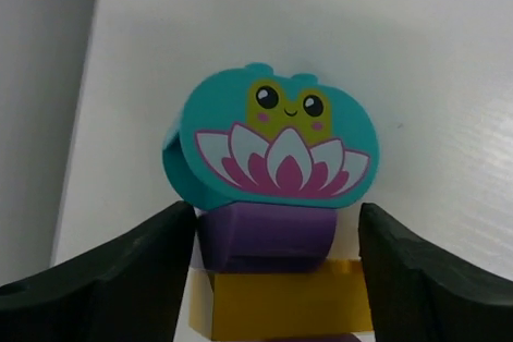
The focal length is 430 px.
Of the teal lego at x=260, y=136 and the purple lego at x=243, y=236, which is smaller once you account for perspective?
the purple lego
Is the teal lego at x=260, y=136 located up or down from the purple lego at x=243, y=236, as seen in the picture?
up
